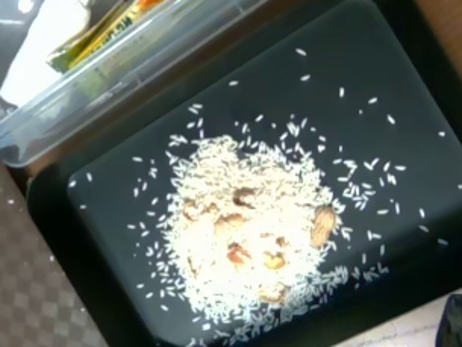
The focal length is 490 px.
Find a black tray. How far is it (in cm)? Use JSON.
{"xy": [353, 38], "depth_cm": 30.6}
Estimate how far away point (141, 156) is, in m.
0.348
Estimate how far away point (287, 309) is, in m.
0.337
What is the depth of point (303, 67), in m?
0.315
